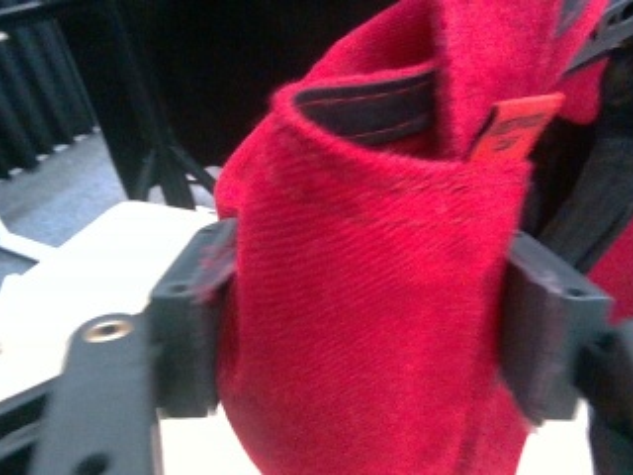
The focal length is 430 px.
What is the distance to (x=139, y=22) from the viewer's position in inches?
51.79

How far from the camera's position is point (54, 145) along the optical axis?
2.26 meters

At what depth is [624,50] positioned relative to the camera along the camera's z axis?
140 millimetres

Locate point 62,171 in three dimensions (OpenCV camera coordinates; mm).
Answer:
(-1251, -326, 2103)

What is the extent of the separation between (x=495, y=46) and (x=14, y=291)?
1.858ft

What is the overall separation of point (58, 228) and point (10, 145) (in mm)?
700

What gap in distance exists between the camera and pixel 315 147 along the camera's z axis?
8.0cm

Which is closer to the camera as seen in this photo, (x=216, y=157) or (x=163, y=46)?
(x=163, y=46)

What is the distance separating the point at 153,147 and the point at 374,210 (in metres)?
1.55

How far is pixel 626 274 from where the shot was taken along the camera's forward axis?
0.19m

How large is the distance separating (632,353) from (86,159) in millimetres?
2494

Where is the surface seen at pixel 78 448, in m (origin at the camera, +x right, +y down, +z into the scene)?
(-0.027, 0.024, 0.048)

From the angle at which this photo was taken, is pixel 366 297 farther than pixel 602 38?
No

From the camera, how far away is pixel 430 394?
109 millimetres

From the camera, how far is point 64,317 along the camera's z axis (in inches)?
17.76

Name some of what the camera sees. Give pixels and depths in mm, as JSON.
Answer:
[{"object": "red cap", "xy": [362, 297], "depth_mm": 90}]

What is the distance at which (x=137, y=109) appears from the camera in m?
1.42

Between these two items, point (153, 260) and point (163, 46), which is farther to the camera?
point (163, 46)
